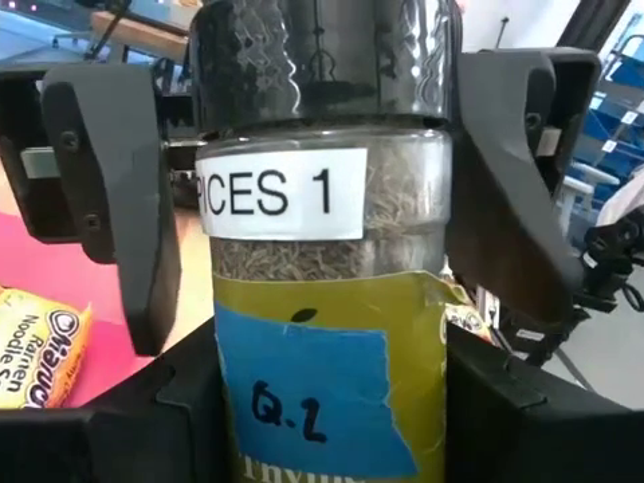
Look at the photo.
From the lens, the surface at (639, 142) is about 373.0cm away.
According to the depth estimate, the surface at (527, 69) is 12.1cm from the camera.
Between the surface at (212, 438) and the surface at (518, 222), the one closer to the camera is the surface at (212, 438).
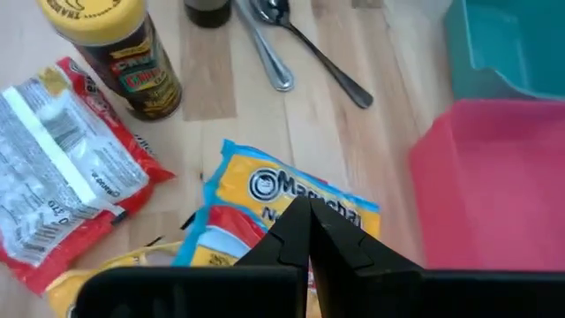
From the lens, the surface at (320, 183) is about 20.6cm away.
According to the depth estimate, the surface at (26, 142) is 19.3cm from the camera.
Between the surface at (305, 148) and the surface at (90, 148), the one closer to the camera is the surface at (90, 148).
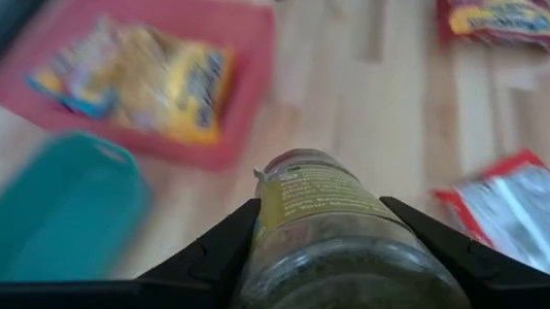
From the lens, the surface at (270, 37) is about 38.0cm away.
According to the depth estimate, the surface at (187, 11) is 39.8cm from the camera.
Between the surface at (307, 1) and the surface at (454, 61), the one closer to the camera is the surface at (454, 61).
